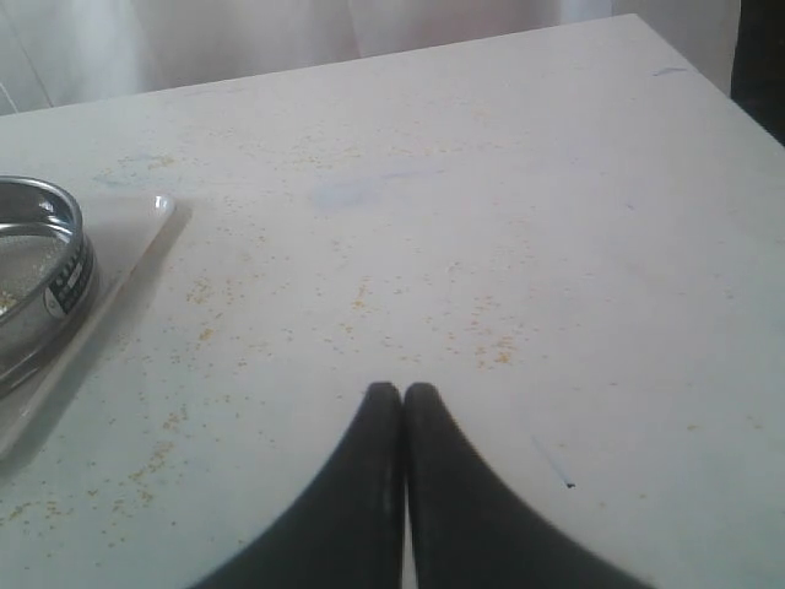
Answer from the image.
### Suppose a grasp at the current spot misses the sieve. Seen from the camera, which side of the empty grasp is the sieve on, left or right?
Left.

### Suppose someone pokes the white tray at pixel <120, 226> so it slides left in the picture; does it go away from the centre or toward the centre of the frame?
Away from the centre.

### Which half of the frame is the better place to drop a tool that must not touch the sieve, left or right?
Right.

